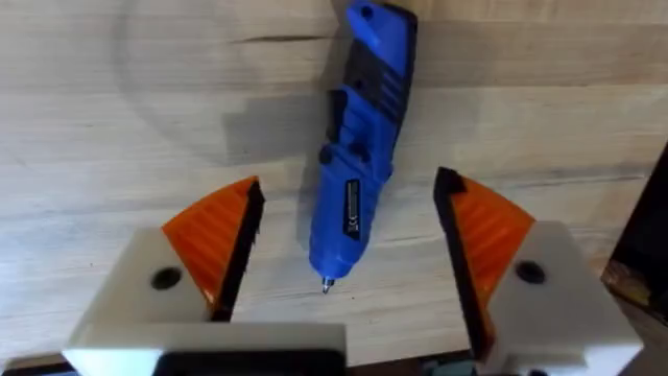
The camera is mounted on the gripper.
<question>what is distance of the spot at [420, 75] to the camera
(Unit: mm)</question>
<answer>281</answer>
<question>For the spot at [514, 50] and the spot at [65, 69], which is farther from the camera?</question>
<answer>spot at [514, 50]</answer>
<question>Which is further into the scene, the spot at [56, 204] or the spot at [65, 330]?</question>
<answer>spot at [65, 330]</answer>
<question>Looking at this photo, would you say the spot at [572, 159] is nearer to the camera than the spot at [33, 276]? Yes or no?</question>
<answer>No.</answer>
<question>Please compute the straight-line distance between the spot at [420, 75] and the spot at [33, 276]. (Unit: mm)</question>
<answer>330</answer>
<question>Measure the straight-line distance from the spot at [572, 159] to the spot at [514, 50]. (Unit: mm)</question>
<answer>122</answer>
